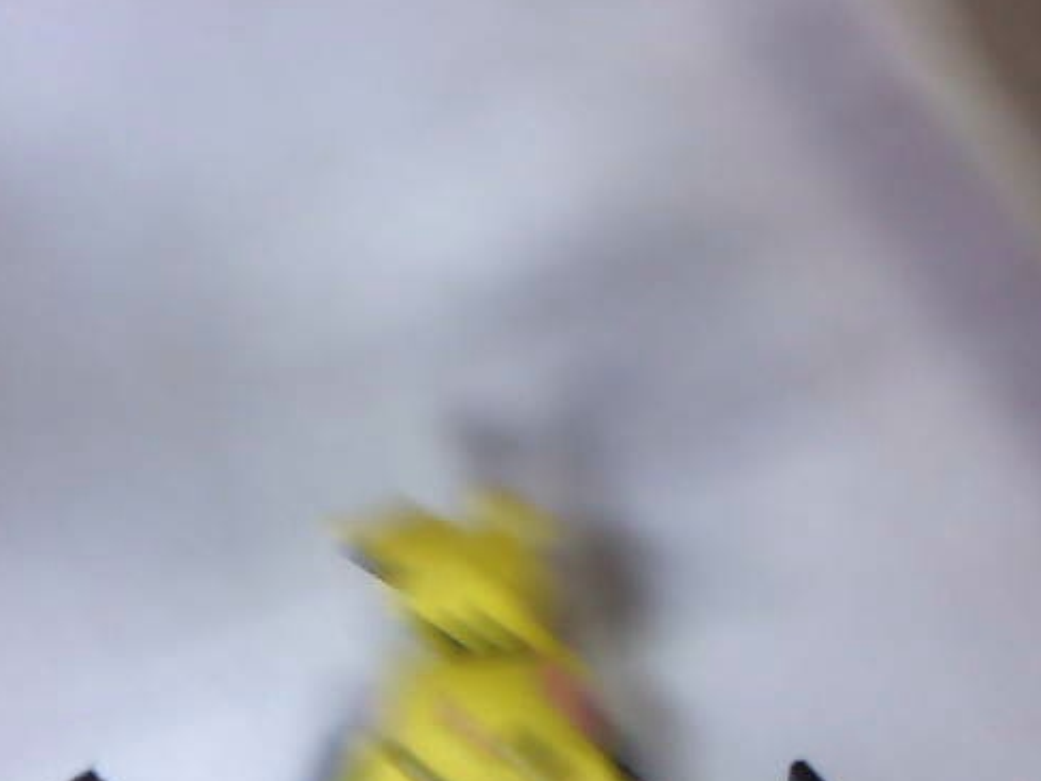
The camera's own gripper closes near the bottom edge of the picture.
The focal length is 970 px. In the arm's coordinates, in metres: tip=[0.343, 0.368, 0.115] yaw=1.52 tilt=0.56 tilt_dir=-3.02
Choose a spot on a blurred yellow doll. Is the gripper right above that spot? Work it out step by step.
Blurred yellow doll: at (493, 711)
Spot straight below the gripper: (536, 634)
Offset right in the picture ≈ -0.005 m
Offset up in the picture ≈ -0.011 m
Picture right, in the arm's axes = (cos(yaw), sin(yaw)) = (cos(1.52), sin(1.52)) = (0.051, 0.999)
Picture up, in the arm's axes = (-sin(yaw), cos(yaw)) = (-0.999, 0.051)
Move = offset right * picture right + offset up * picture up = -0.005 * (0.051, 0.999) + (-0.011) * (-0.999, 0.051) = (0.011, -0.006) m
Target = tip + move = (0.343, 0.368) + (0.011, -0.006) = (0.354, 0.362) m
Length of the move = sqrt(0.011^2 + (-0.006)^2) = 0.013 m
Lined up (within 0.02 m)? 0.013 < 0.02, so yes
